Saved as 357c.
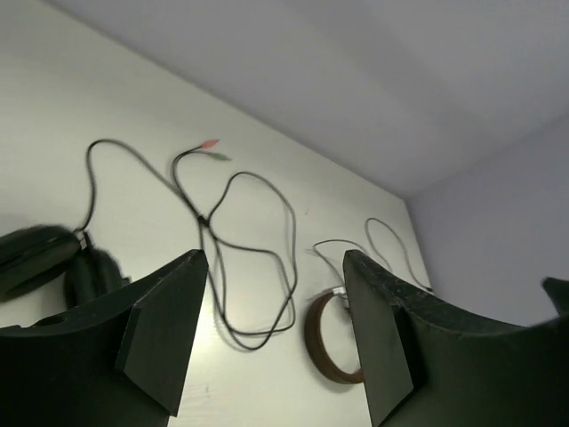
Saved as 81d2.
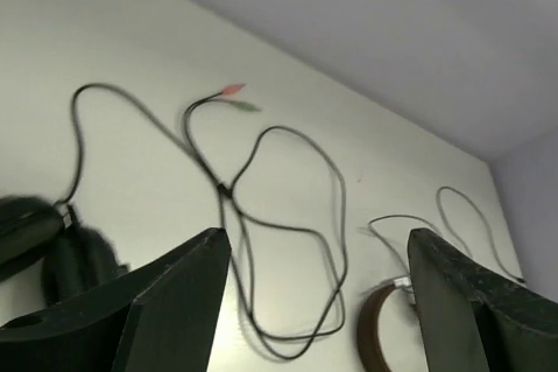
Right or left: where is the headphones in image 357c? left
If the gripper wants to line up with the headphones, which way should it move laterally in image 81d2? left
